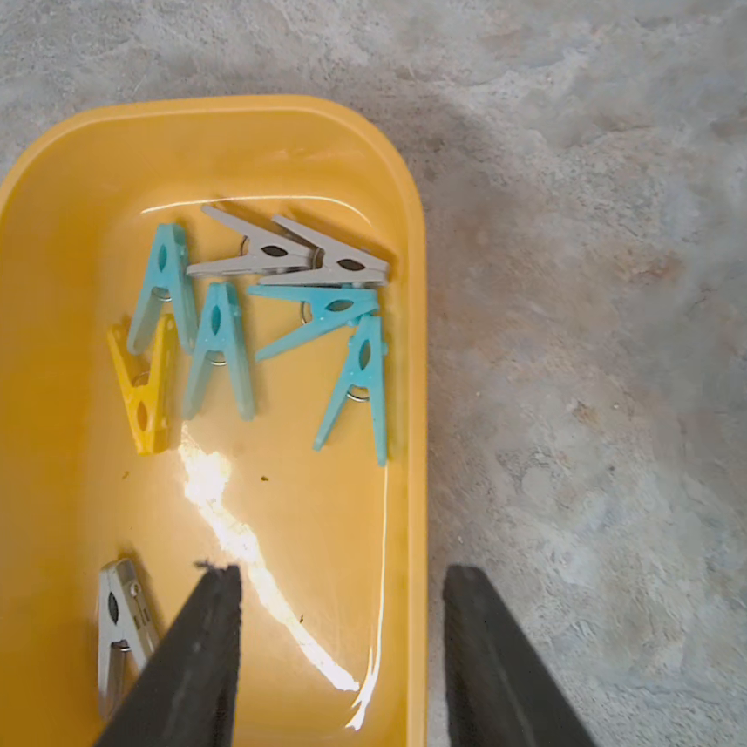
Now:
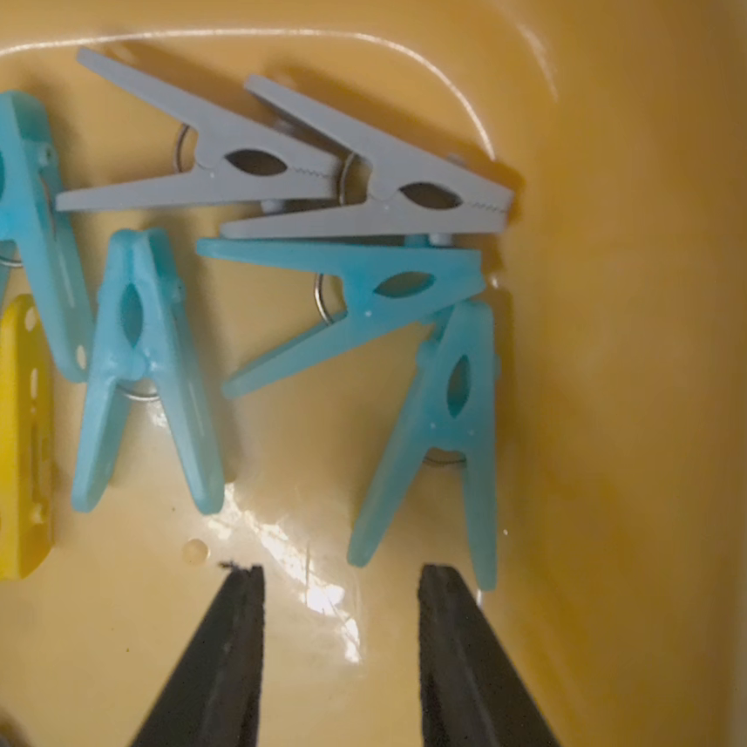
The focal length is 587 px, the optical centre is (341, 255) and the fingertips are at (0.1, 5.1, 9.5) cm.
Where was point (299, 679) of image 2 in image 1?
[285, 510]
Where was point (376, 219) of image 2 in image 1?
[327, 275]
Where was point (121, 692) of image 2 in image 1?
[191, 532]
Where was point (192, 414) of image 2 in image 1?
[240, 368]
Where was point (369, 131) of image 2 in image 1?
[324, 237]
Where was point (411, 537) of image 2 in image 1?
[341, 433]
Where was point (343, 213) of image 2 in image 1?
[312, 273]
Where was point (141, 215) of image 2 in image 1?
[222, 276]
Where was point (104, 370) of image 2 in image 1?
[200, 347]
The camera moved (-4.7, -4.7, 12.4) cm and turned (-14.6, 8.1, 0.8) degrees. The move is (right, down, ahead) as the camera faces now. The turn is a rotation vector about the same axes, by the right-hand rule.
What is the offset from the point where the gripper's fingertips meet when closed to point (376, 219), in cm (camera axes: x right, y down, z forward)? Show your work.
Same point in image 1: (327, 275)
Lens distortion: small
Corrected for the turn = (327, 275) rotated by (14.6, -8.1, -0.8) degrees = (241, 123)
Shift in x = 241 - 376 = -135 px
Pixels from centre = 241 - 341 = -100 px
Depth = (focal length * move right - pixels from centre * move ahead) / shift = (587 * (-4.7) - (-100) * 12.4) / (-135) = (-2758.9 - (-1240)) / (-135) = -1518.9 / (-135) = 11.3 cm
Right of the camera = (x - centre x) * depth / focal length = (376 - 341) * 11.3 / 587 = 0.7 cm
Down from the camera = (y - centre y) * depth / focal length = (219 - 255) * 11.3 / 587 = -0.7 cm
Offset = (right, down, depth) - fingertips = (0.7, -0.7, 11.3) - (0.1, 5.1, 9.5) = (0.6, -5.8, 1.8) cm
If I closed now, would that point be between the fingertips? no
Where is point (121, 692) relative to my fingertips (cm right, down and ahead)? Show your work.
Same point in image 1: (191, 532)
Lens distortion: small
Corrected for the turn = (191, 532) rotated by (14.6, -8.1, -0.8) degrees = (118, 376)
Shift in y = 376 - 692 = -316 px
Pixels from centre = 376 - 255 = 121 px
Depth = (focal length * move down - pixels from centre * move ahead) / shift = (587 * (-4.7) - 121 * 12.4) / (-316) = (-2758.9 - 1500.4) / (-316) = -4259.3 / (-316) = 13.5 cm
Right of the camera ~ -5.0 cm
Down from the camera ~ 9.4 cm
Offset = (right, down, depth) - fingertips = (-5.0, 9.4, 13.5) - (0.1, 5.1, 9.5) = (-5.1, 4.3, 4.0) cm
If I closed now, would that point be between the fingertips? no
